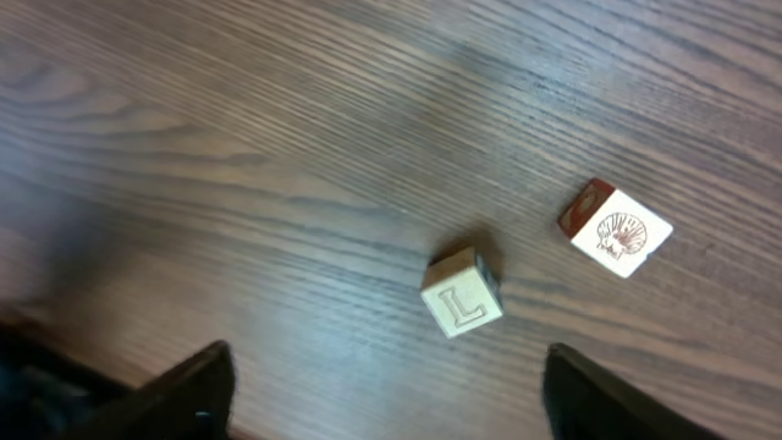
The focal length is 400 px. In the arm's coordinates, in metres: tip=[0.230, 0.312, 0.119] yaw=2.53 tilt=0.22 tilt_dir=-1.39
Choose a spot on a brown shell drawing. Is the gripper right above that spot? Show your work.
Brown shell drawing: at (620, 230)
Spot straight below the gripper: (425, 219)
Error right in the picture ≈ 0.086 m
Error up in the picture ≈ 0.009 m, after correcting for the viewing angle (in raw pixels, the point is below the landing spot)
Picture right, in the arm's axes = (cos(yaw), sin(yaw)) = (cos(2.53), sin(2.53)) = (-0.819, 0.574)
Picture up, in the arm's axes = (-sin(yaw), cos(yaw)) = (-0.574, -0.819)
Move = error right × picture right + error up × picture up = 0.086 × (-0.819, 0.574) + 0.009 × (-0.574, -0.819) = (-0.076, 0.042) m
Target = tip + move = (0.230, 0.312) + (-0.076, 0.042) = (0.154, 0.354) m
Distance to move = √((-0.076)² + 0.042²) = 0.087 m
Lined up (within 0.02 m)? 0.087 ≥ 0.02, so no
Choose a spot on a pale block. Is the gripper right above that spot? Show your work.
Pale block: at (460, 285)
Spot straight below the gripper: (425, 219)
Error right in the picture ≈ 0.019 m
Error up in the picture ≈ -0.022 m
Picture right, in the arm's axes = (cos(yaw), sin(yaw)) = (cos(2.53), sin(2.53)) = (-0.819, 0.574)
Picture up, in the arm's axes = (-sin(yaw), cos(yaw)) = (-0.574, -0.819)
Move = error right × picture right + error up × picture up = 0.019 × (-0.819, 0.574) + (-0.022) × (-0.574, -0.819) = (-0.003, 0.029) m
Target = tip + move = (0.230, 0.312) + (-0.003, 0.029) = (0.227, 0.341) m
Distance to move = √((-0.003)² + 0.029²) = 0.029 m
Lined up (within 0.02 m)? 0.029 ≥ 0.02, so no
